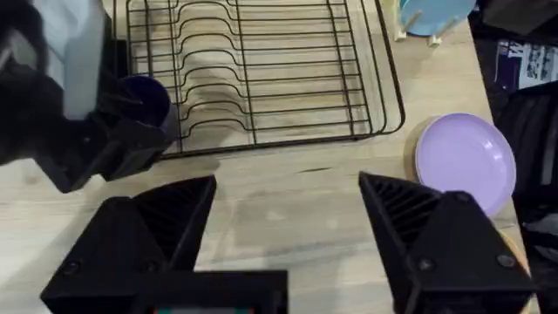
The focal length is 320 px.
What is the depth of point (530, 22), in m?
1.207
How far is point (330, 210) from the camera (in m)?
0.499
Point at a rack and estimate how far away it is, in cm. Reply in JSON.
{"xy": [261, 71], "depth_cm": 53.2}
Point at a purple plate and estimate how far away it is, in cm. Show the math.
Location: (461, 161)
Opposite edges: (421, 136), (515, 182)
Span in pixels = √((515 − 421)² + (182 − 136)²) = 105 px
Physical span ≈ 17.6 cm
Depth = focal length × physical span ÷ span in pixels = 320 × 17.6 ÷ 105 = 53.6 cm
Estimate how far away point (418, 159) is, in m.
0.508
